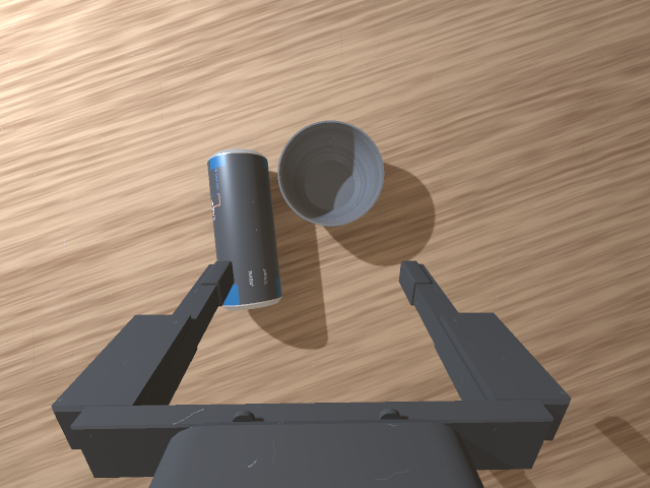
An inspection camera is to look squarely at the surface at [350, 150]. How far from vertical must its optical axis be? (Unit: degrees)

60

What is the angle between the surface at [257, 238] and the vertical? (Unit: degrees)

56

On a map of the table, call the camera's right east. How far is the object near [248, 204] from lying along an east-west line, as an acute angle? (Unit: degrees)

83

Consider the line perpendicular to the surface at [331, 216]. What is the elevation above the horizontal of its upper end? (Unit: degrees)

32

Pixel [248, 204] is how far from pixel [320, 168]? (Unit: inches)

3.5

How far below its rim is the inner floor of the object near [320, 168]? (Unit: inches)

1.7

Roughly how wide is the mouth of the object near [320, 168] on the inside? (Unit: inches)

3.4

